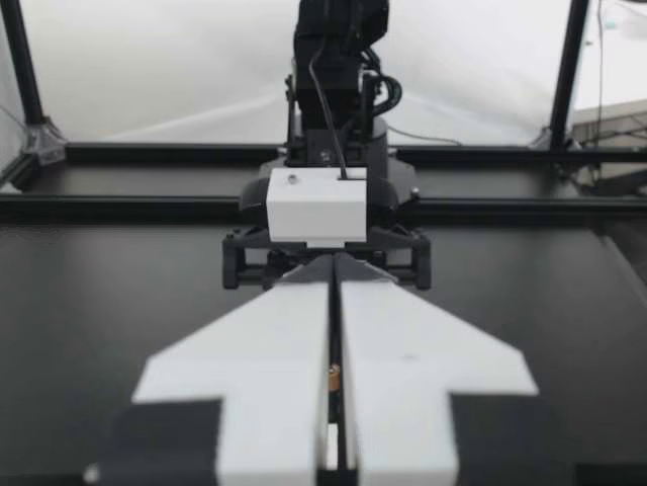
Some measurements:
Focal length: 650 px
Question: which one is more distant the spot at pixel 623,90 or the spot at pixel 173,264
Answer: The spot at pixel 623,90.

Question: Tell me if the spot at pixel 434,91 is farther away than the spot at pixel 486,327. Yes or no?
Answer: Yes.

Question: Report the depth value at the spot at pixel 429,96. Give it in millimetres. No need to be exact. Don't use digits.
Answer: Nine hundred sixty-three millimetres.

